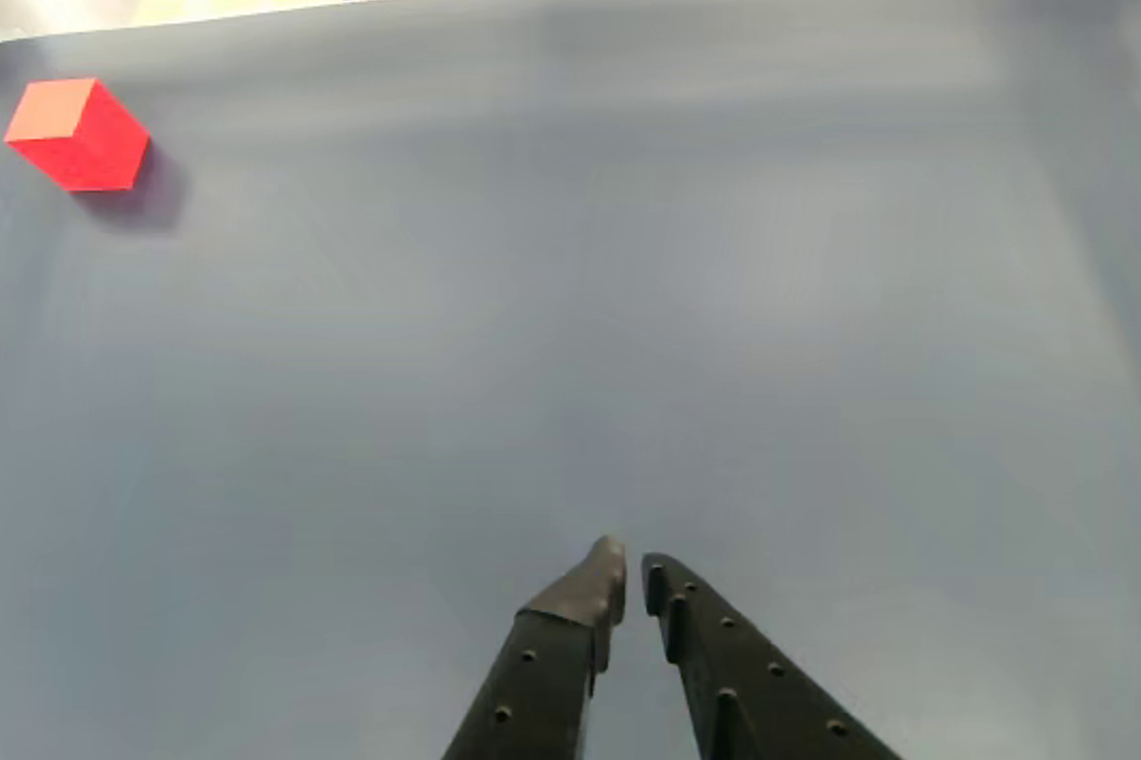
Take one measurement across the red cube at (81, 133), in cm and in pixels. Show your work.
Actual span ≈ 4.3 cm
Opposite edges: (48, 177), (113, 94)
Span in the image = √((113 - 48)² + (177 - 94)²) = 105 px
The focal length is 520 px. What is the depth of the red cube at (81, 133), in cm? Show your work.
Depth = focal length · actual span / span in the image = 520 · 4.3 / 105 = 21.3 cm
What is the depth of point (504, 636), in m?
0.158
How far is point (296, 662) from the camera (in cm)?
15.9
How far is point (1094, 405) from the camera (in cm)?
16.6
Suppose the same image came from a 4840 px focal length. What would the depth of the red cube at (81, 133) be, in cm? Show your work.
Depth = focal length · actual span / span in the image = 4840 · 4.3 / 105 = 198.2 cm
